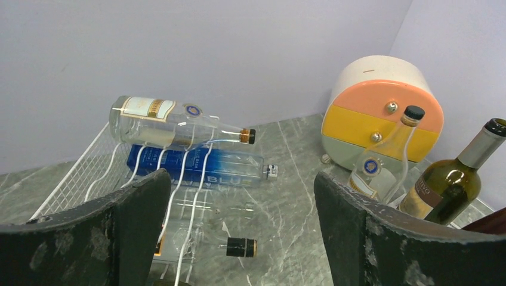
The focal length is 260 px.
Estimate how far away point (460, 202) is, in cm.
38.5
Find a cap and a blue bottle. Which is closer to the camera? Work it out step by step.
Cap: at (413, 111), depth ≈ 40.6 cm
Blue bottle: at (236, 168), depth ≈ 53.4 cm
Depths: 40.6 < 53.4
Closer: cap
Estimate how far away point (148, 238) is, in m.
0.12
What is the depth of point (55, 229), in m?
0.06
